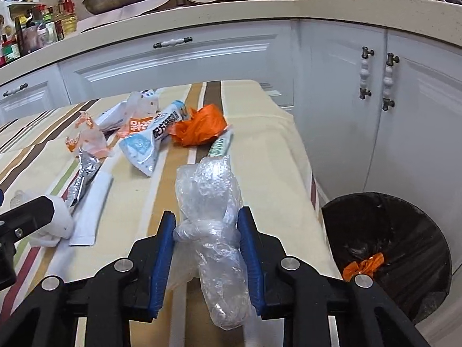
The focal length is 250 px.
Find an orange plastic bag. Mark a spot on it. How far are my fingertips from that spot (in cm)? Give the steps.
Where the fingertips would meet: pixel (207, 225), depth ≈ 12.9 cm
Orange plastic bag: pixel (207, 122), depth ≈ 24.9 cm
Forward = object depth - fingertip depth = 24.9 - 12.9 = 12.0 cm
Right of the fingertips ≈ 0.1 cm
Down from the fingertips ≈ -7.1 cm
Straight-line distance = √(forward² + right² + down²) = √(12.0² + 0.1² + (-7.1)²) = 13.9 cm
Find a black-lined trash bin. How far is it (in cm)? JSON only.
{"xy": [365, 224], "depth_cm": 40.5}
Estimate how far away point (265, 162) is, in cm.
22.6
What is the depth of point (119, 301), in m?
0.06
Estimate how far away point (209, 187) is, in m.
0.11
